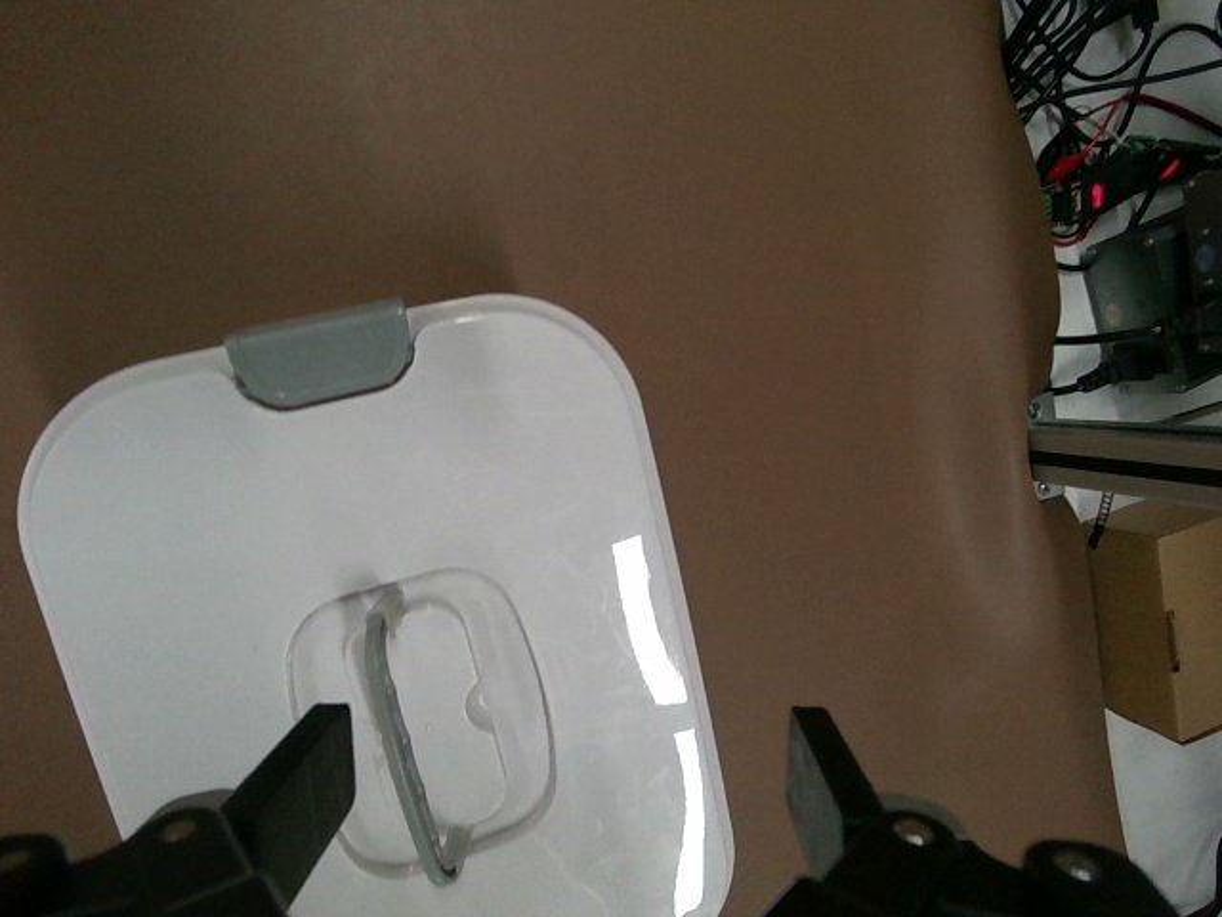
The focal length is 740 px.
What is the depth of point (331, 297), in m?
0.42
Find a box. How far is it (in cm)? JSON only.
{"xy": [1156, 562], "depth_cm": 53.7}
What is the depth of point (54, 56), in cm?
37.0
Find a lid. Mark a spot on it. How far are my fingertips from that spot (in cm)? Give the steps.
Where the fingertips would meet: at (570, 746), depth ≈ 16.4 cm
Lid: at (434, 553), depth ≈ 29.4 cm
Forward = object depth - fingertip depth = 29.4 - 16.4 = 13.0 cm
Right of the fingertips ≈ -6.2 cm
Down from the fingertips ≈ -2.8 cm
Straight-line distance = √(forward² + right² + down²) = √(13.0² + (-6.2)² + (-2.8)²) = 14.7 cm
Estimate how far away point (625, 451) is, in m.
0.31
